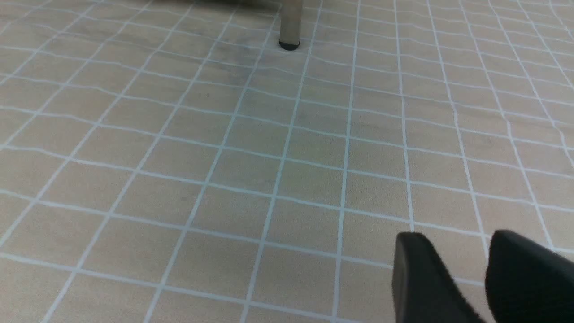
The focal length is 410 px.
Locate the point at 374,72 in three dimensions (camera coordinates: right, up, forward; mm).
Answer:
(81, 99, 418)

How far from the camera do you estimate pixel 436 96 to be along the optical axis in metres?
0.401

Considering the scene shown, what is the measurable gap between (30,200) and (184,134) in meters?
0.111

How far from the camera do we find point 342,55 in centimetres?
43.5

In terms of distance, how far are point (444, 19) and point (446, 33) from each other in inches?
1.52

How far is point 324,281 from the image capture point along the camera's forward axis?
0.797 feet

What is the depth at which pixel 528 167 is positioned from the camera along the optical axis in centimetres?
34.1

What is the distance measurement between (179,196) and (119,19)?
0.260m

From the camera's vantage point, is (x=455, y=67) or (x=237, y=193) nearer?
(x=237, y=193)

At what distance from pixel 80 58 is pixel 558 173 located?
42.9cm

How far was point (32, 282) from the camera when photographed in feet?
0.720

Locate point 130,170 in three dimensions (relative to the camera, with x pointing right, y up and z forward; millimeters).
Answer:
(-115, -1, 284)

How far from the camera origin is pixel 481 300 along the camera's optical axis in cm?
24.7

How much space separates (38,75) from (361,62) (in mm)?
301

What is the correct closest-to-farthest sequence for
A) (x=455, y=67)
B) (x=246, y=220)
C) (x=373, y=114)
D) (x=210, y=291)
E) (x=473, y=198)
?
(x=210, y=291) < (x=246, y=220) < (x=473, y=198) < (x=373, y=114) < (x=455, y=67)

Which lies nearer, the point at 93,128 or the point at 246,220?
the point at 246,220

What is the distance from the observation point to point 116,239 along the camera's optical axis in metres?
0.245

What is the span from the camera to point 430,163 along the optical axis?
0.330m

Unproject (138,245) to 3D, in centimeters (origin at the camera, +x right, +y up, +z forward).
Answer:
(-9.4, -4.6, 24.4)

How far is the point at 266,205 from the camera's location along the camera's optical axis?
0.278 metres

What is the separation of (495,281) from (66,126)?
1.006 feet

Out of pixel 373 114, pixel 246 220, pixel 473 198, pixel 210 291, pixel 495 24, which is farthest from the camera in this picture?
pixel 495 24

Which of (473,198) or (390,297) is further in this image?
(473,198)
